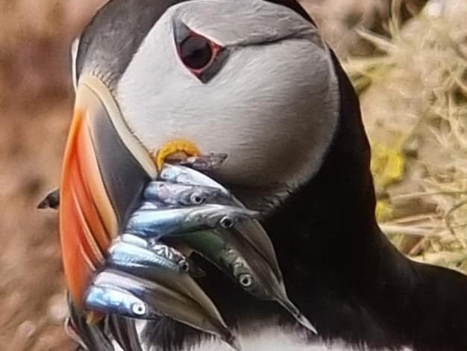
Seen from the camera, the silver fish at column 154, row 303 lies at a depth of 0.420 metres.
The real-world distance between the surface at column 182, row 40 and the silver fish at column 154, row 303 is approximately 0.051 metres.
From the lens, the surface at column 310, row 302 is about 0.466 metres away.
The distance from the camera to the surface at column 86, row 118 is 0.419 metres.
